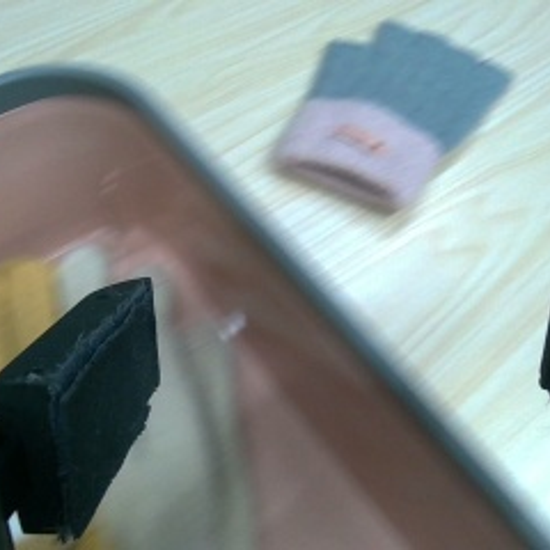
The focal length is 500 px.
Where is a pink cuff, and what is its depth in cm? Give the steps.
Location: (349, 147)
Endpoints: (291, 124), (430, 176)
Span in the image = sqrt((430 - 291)^2 + (176 - 124)^2) = 148 px
Actual span: about 8.0 cm
Depth = focal length * actual span / span in the image = 500 * 8.0 / 148 = 27.0 cm
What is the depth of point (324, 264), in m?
0.249
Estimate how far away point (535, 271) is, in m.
0.259
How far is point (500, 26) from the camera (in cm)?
36.1
